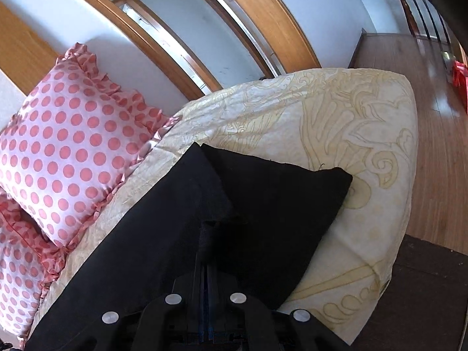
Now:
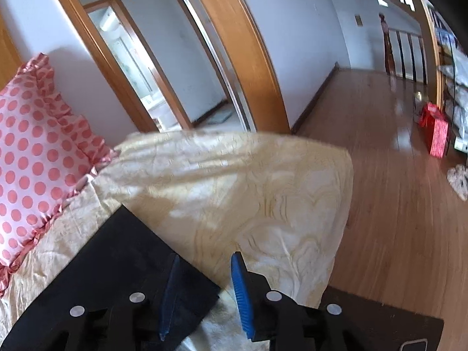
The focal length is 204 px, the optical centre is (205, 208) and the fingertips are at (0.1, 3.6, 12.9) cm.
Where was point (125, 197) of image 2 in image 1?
[204, 139]
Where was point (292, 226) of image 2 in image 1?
[388, 122]
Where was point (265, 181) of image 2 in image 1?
[349, 97]
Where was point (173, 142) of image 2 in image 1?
[241, 92]
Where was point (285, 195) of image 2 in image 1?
[371, 104]
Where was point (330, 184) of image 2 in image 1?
[402, 95]
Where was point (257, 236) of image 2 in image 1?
[362, 132]
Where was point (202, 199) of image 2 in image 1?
[294, 118]
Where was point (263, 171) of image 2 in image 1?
[343, 91]
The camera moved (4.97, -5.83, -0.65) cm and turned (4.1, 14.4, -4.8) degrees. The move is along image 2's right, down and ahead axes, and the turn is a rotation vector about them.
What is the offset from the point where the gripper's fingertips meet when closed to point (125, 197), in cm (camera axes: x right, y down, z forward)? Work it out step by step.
Match in image 1: (204, 139)
Lens distortion: small
With the camera's turn undone = (204, 139) rotated by (-4.1, -14.4, 4.8) degrees = (158, 151)
Parallax in y = 151 − 197 = -46 px
Pixels from centre = 151 − 208 = -57 px
Depth = (focal length × move down − pixels from centre × move ahead) / parallax = (204 × (-5.83) − (-57) × (-0.65)) / (-46) = (-1189.32 − 37.05) / (-46) = -1226.37 / (-46) = 26.7 cm
Right of the camera ≈ -11.1 cm
Down from the camera ≈ -1.5 cm
From the fingertips = (right, down, depth) − fingertips = (-11.1, -1.5, 26.7) − (0.1, 3.6, 12.9) = (-11.2, -5.1, 13.8) cm
Would the fingertips close on that exact spot? no
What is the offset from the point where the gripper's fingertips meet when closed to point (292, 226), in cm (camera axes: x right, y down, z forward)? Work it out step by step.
Match in image 1: (388, 122)
Lens distortion: too large to triangulate
Depth ≈ 13.6 cm
Right of the camera ≈ 6.2 cm
Down from the camera ≈ 1.3 cm
From the fingertips = (right, down, depth) − fingertips = (6.2, 1.3, 13.6) − (0.1, 3.6, 12.9) = (6.1, -2.3, 0.7) cm
Would the fingertips close on that exact spot? no
